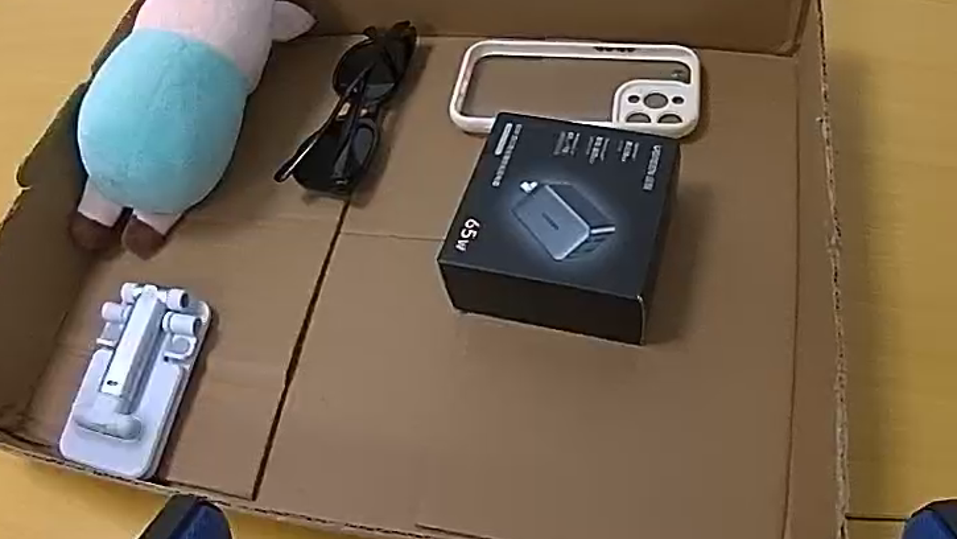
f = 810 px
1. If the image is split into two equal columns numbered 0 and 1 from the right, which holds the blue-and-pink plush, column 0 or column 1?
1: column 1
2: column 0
1
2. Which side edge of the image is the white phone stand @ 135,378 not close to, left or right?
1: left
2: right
2
